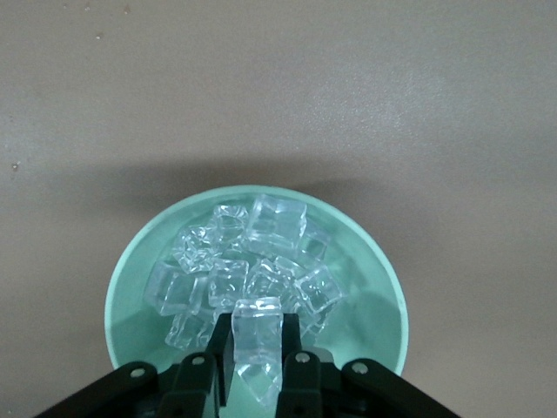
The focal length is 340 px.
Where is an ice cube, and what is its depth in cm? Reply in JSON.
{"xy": [256, 317], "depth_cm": 14.6}
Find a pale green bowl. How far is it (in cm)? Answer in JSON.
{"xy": [368, 326], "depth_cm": 16.4}
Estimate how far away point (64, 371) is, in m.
0.22
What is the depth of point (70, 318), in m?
0.21
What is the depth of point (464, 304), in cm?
19.7
